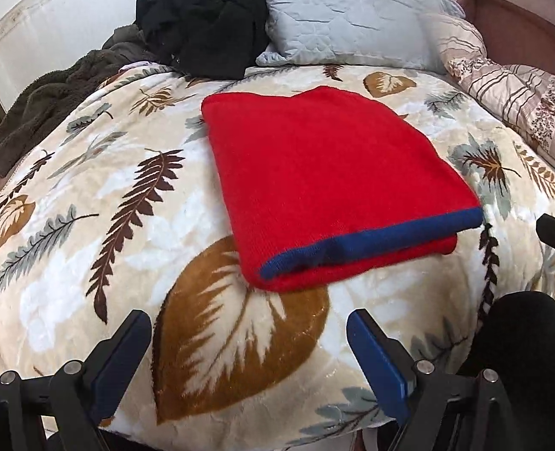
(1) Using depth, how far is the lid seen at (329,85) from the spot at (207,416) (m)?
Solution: not visible
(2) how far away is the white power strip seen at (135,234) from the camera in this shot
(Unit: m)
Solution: not in the image
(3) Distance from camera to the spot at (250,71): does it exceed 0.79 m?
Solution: no
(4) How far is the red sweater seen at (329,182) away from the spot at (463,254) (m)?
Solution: 0.144 m
